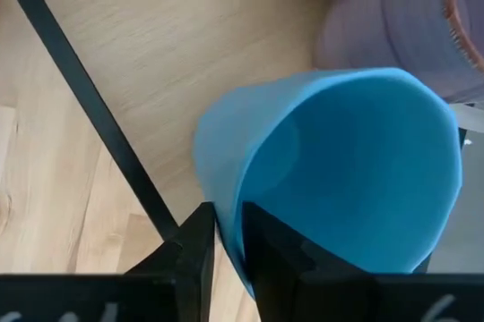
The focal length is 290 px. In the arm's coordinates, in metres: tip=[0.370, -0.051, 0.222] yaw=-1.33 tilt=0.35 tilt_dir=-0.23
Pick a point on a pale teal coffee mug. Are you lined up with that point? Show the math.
Pale teal coffee mug: at (367, 201)
Spot straight below the gripper: (198, 185)
Gap right in the image ≈ 0.064 m
Gap up in the image ≈ 0.001 m
Image right, in the arm's axes = (cos(yaw), sin(yaw)) = (cos(-1.33), sin(-1.33)) = (0.238, -0.971)
Image up, in the arm's axes = (-sin(yaw), cos(yaw)) = (0.971, 0.238)
Move = gap right × image right + gap up × image up = 0.064 × (0.238, -0.971) + 0.001 × (0.971, 0.238) = (0.016, -0.062) m
New position = tip + move = (0.370, -0.051) + (0.016, -0.062) = (0.386, -0.113) m
Length of the move = √(0.016² + (-0.062)²) = 0.064 m
Lined up (within 0.02 m)? 0.064 ≥ 0.02, so no
